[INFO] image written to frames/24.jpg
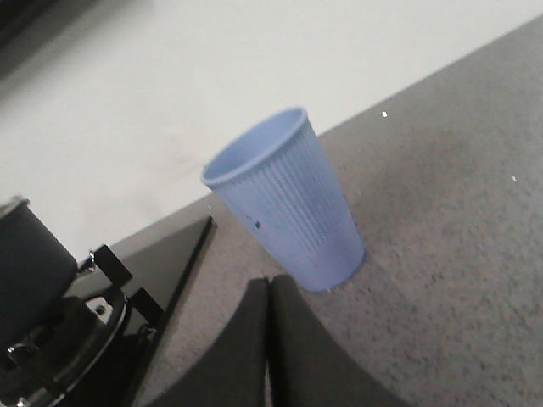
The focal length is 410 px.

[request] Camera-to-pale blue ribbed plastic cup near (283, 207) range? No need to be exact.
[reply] 10 inches
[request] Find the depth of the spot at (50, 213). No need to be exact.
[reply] 26 inches
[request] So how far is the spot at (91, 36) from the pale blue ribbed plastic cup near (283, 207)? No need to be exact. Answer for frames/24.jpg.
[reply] 17 inches
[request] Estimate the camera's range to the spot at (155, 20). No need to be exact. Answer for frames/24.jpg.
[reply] 21 inches
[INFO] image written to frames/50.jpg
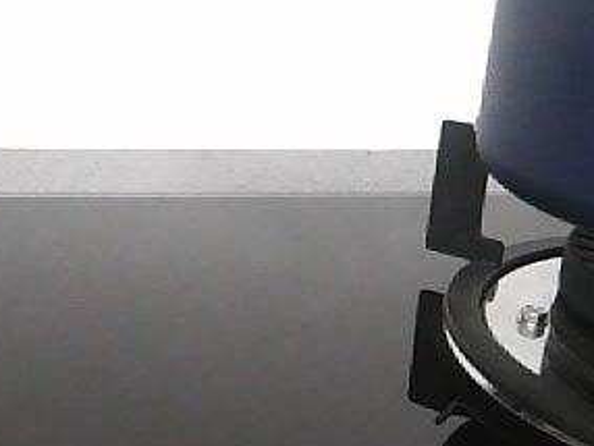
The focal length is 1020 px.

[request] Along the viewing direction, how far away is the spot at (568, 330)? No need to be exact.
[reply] 13 inches
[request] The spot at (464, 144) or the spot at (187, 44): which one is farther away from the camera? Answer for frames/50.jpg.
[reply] The spot at (187, 44)
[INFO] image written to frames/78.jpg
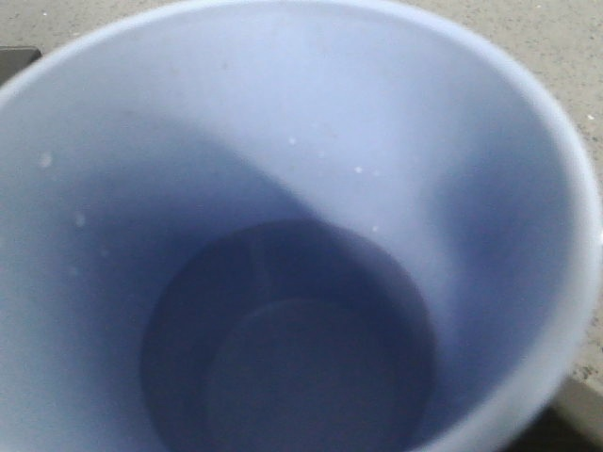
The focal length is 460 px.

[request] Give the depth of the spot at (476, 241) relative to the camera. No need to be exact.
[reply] 4 inches
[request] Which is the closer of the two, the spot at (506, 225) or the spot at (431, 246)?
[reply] The spot at (506, 225)
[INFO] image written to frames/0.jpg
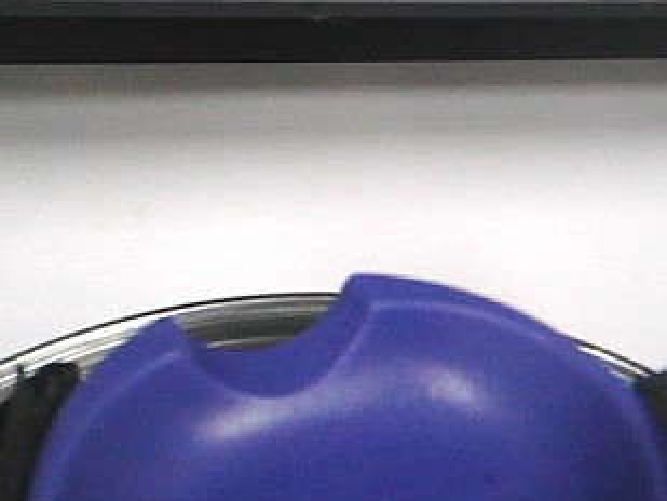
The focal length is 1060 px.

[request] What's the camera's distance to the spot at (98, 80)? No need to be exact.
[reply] 16 inches
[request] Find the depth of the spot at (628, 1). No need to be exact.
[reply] 15 inches
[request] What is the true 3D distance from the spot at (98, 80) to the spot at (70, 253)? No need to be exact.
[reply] 3 inches
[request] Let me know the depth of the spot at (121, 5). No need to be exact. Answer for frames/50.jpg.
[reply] 21 inches
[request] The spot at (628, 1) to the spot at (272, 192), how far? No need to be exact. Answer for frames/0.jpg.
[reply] 6 inches
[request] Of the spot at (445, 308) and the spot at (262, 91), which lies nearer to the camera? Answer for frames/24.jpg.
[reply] The spot at (445, 308)
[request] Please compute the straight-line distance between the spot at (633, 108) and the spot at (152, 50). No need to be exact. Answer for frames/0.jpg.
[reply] 9 inches
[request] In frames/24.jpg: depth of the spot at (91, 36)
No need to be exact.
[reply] 22 inches
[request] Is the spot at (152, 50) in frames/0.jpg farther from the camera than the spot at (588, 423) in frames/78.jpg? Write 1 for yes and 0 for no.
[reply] 1
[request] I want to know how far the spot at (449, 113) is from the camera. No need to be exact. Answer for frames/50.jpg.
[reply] 23 inches
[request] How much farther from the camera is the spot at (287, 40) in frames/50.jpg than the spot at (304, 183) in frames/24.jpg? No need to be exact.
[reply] 12 inches
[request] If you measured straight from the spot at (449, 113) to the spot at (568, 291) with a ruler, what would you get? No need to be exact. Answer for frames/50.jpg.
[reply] 11 inches
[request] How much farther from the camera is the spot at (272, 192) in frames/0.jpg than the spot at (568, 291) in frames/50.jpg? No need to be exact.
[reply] 5 inches
